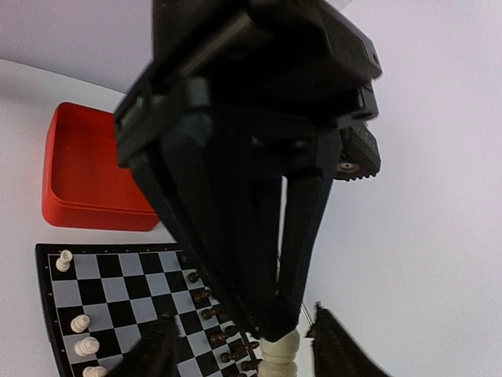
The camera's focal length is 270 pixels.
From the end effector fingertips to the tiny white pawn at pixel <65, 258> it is 24.5 cm.
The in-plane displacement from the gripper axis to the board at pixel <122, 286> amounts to 15.2 cm to the left and 15.6 cm down.
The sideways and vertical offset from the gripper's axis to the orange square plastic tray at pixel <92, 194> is 22.4 cm to the left and 7.9 cm down.
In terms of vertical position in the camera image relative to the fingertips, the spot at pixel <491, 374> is further down.
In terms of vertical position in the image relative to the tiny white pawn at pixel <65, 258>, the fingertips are further down.
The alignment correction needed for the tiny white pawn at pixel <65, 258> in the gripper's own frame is 19.3 cm to the left and 8.7 cm down.
